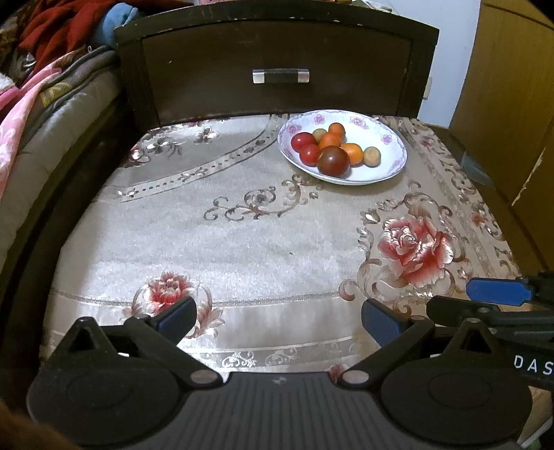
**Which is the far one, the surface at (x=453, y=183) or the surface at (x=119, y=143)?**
the surface at (x=119, y=143)

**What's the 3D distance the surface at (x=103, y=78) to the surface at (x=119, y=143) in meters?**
0.127 m

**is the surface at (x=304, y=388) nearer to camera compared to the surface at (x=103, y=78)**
yes

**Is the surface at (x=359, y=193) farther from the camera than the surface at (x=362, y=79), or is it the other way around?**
the surface at (x=362, y=79)

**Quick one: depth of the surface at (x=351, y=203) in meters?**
0.301 m

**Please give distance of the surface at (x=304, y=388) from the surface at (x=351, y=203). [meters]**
0.272 m

